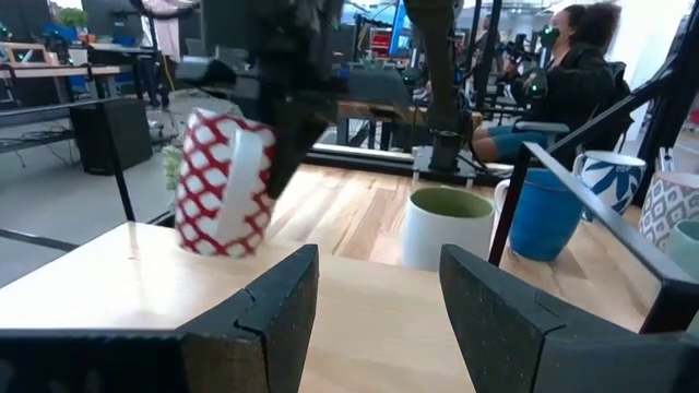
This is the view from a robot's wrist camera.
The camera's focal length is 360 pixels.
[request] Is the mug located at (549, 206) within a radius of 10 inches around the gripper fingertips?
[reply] Nope.
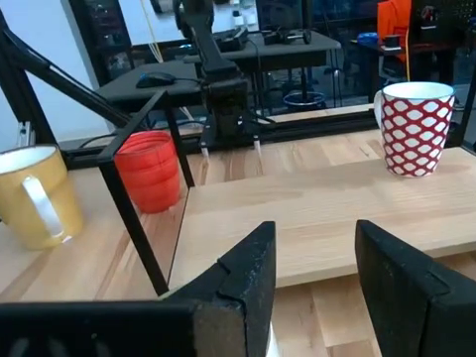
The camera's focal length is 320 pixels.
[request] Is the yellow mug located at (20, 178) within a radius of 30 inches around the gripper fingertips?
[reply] Yep.
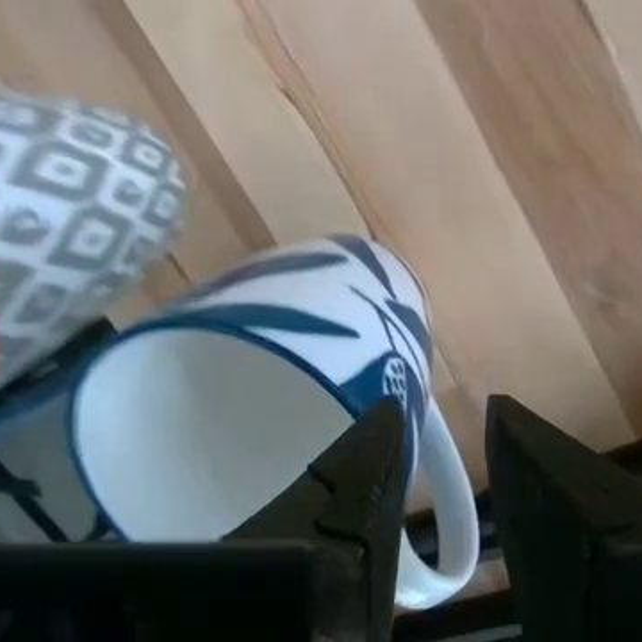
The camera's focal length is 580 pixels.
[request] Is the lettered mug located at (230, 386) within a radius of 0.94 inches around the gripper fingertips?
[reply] Nope.
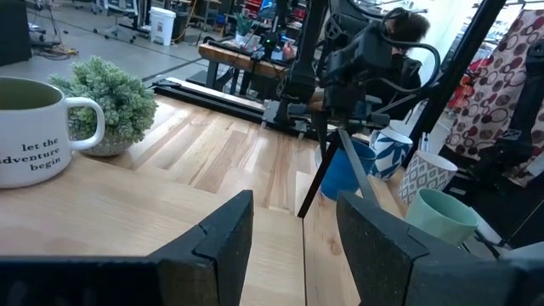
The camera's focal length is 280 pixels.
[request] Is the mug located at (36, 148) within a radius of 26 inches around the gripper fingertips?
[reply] Yep.
